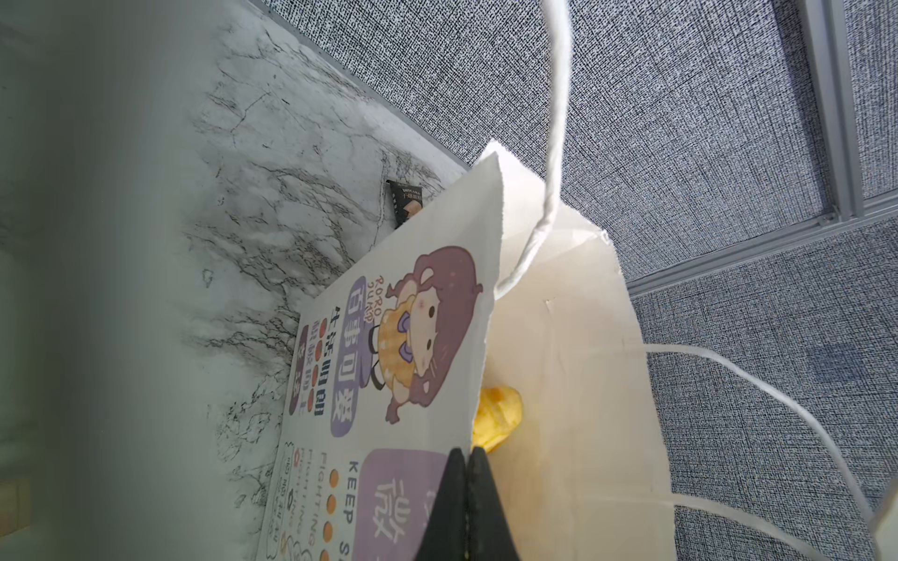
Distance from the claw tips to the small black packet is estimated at 387 millimeters.
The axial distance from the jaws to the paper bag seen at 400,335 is 48 millimeters.
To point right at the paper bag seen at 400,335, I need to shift 23 millimeters to the left and 10 millimeters up.
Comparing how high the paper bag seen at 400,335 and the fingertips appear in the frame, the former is higher.
